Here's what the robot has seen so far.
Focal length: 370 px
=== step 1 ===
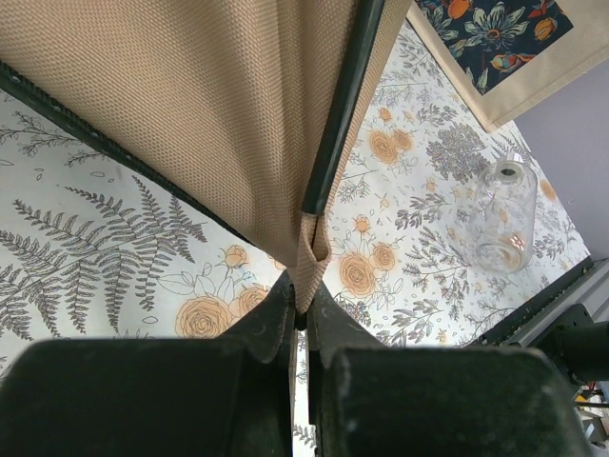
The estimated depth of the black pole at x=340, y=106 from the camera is 90 mm.
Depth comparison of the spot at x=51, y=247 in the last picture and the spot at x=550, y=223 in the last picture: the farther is the spot at x=550, y=223 in the last picture.
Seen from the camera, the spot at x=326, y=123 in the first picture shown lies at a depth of 94 mm.
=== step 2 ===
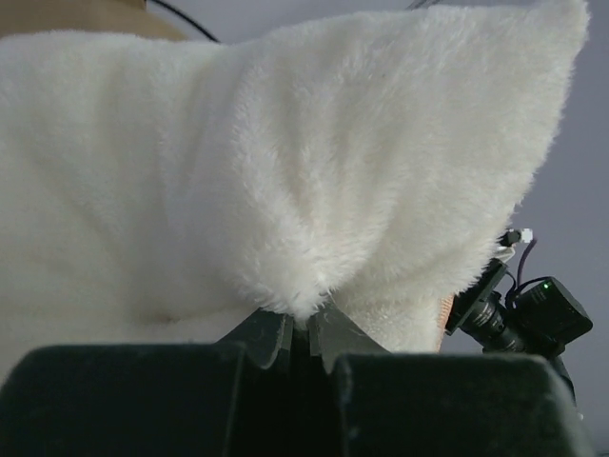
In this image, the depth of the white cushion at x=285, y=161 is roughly 109 mm.
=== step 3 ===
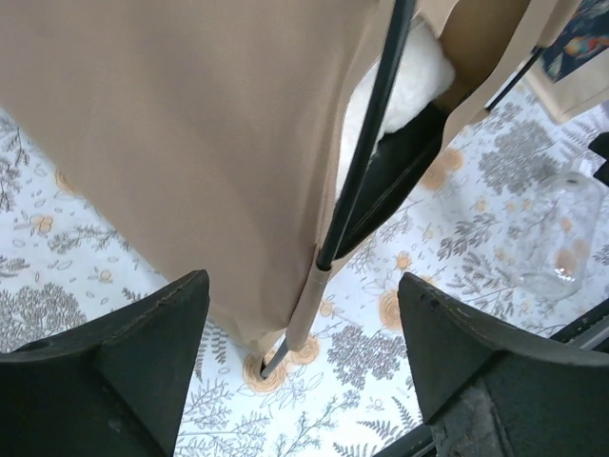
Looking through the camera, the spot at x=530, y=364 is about 61 mm away.
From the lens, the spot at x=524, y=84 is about 536 mm away.
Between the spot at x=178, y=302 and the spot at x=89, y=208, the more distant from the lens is the spot at x=89, y=208.
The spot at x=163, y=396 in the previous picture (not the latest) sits 31 mm from the camera.
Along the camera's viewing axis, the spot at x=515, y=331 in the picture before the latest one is 456 mm out.
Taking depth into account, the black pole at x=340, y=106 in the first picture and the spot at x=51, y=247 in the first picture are 219 mm apart.
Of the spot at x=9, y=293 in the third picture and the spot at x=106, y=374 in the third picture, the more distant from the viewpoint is the spot at x=9, y=293 in the third picture.
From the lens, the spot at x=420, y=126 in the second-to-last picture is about 110 mm away.
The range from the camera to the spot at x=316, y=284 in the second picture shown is 103 mm.
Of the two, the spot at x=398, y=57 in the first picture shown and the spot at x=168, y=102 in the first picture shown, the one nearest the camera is the spot at x=168, y=102 in the first picture shown.
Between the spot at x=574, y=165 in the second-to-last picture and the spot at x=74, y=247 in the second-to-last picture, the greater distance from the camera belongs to the spot at x=574, y=165 in the second-to-last picture.
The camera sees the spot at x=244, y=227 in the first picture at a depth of 118 mm.
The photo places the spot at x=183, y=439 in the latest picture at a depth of 298 mm.
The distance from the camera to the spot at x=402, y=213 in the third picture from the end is 406 mm.
